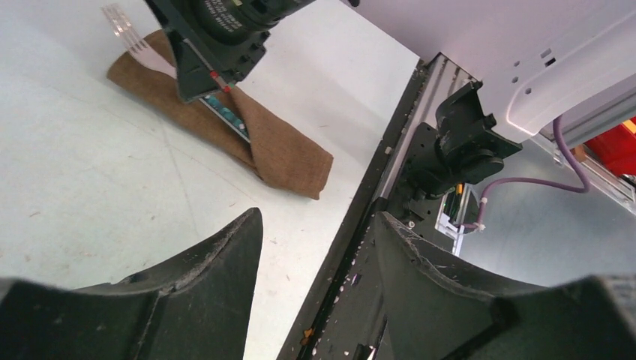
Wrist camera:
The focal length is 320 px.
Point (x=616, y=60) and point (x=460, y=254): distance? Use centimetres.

25.9

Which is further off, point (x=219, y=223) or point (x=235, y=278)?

point (x=219, y=223)

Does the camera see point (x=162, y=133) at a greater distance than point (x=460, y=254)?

No

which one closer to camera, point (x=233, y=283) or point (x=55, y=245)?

point (x=233, y=283)

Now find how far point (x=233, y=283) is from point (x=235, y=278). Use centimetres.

0.3

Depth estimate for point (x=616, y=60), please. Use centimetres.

24.6

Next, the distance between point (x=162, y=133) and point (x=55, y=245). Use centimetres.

14.2

